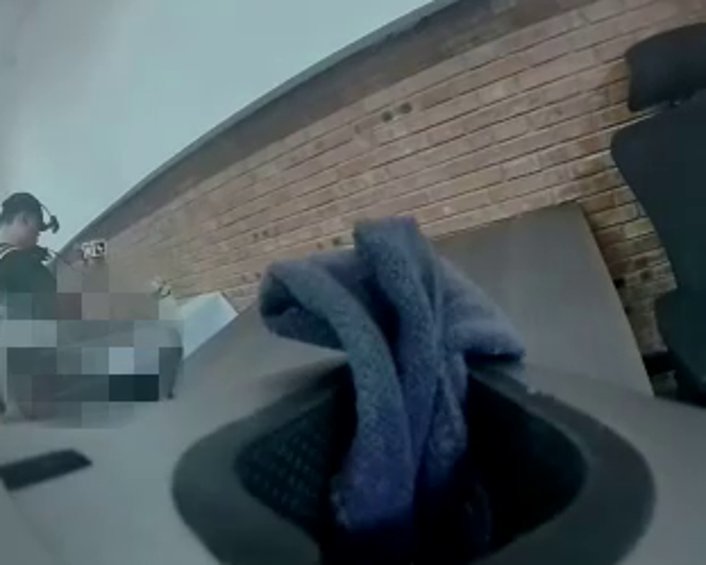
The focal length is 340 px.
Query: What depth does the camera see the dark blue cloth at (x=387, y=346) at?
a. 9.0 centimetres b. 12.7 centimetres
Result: a.
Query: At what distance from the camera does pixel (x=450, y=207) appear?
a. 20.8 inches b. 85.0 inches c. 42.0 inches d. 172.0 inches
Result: c.
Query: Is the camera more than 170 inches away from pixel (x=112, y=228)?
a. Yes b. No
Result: b.
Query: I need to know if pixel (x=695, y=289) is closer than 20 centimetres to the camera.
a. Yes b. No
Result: b.
